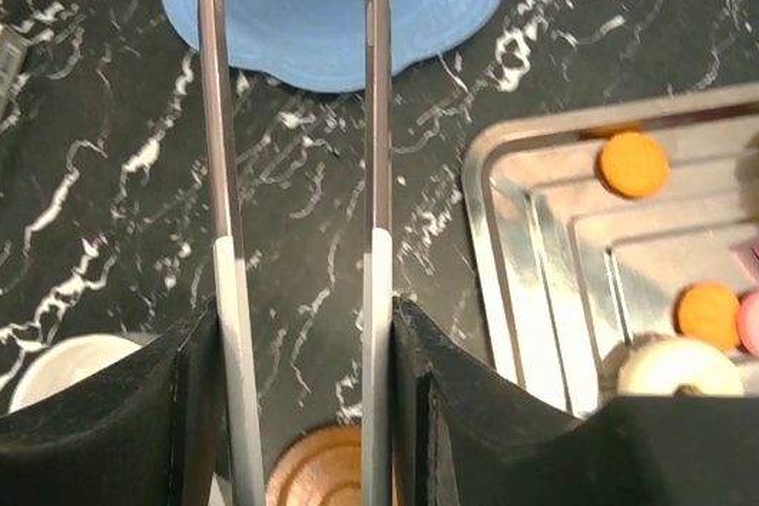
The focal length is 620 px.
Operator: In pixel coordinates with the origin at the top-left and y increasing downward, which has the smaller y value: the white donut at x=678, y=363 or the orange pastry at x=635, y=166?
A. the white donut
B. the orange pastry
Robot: B.
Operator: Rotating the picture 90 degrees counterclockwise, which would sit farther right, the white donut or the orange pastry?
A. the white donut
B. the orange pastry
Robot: A.
